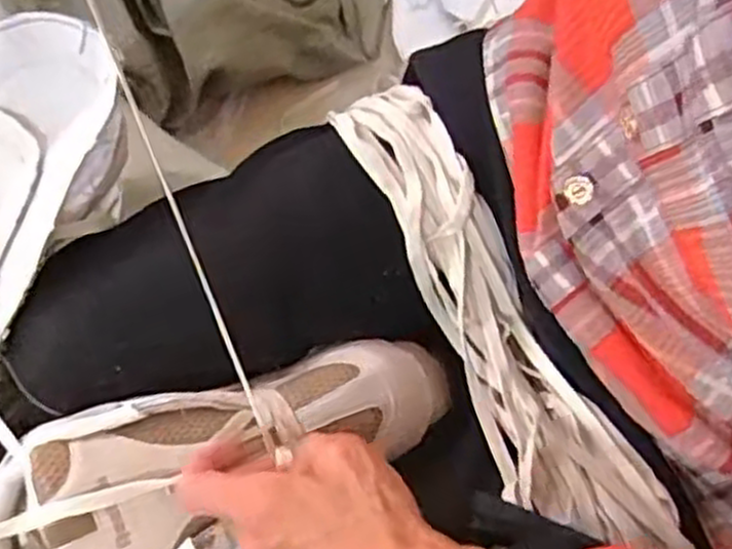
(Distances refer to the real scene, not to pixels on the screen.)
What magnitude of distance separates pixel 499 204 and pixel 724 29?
0.820ft

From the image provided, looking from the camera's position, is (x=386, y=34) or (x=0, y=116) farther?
(x=386, y=34)

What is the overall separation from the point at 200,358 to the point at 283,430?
0.102 metres

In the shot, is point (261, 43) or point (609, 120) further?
point (261, 43)

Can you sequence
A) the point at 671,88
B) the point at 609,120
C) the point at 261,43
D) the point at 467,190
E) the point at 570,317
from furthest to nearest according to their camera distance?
the point at 261,43 → the point at 467,190 → the point at 570,317 → the point at 609,120 → the point at 671,88

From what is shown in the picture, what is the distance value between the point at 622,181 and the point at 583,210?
0.020 meters

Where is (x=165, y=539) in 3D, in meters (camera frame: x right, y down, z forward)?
(-0.097, 0.129, 0.386)

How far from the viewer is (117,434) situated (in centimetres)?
39.5

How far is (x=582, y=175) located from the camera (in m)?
0.326

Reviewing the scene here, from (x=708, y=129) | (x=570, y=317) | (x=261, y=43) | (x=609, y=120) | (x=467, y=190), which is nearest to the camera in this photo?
(x=708, y=129)

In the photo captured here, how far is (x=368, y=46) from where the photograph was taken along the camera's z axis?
88.3 centimetres

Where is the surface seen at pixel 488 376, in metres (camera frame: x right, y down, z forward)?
(0.070, 0.058, 0.452)

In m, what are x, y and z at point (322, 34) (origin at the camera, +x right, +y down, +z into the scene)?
(-0.047, -0.260, 0.858)

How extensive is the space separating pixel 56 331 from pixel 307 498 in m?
0.207

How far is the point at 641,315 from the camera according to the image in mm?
347

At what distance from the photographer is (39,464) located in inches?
15.03

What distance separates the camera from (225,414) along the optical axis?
417mm

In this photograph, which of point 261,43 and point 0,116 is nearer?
point 0,116

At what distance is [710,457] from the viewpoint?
0.358 metres

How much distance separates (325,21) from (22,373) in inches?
21.53

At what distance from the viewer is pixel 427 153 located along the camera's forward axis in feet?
1.462

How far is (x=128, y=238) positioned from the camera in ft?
1.570

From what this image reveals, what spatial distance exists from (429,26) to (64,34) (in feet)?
1.644
